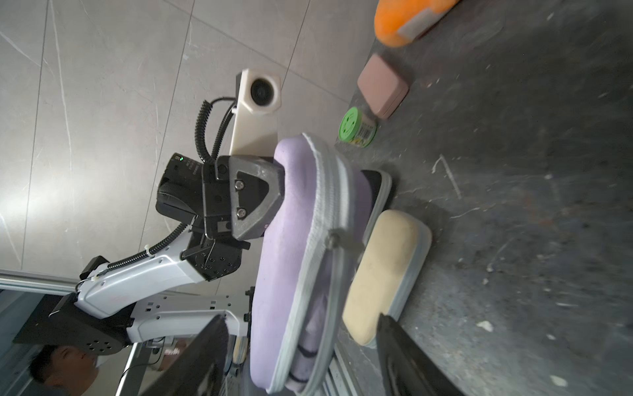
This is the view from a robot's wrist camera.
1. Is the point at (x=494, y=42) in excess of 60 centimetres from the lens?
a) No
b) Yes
a
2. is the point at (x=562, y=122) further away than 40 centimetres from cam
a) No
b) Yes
a
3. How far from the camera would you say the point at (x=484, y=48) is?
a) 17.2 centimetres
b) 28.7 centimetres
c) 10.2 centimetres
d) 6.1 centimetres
b
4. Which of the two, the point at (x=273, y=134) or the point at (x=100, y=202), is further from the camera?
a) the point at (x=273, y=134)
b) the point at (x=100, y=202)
b
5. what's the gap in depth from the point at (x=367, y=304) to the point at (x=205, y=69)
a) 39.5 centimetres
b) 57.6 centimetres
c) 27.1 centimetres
c
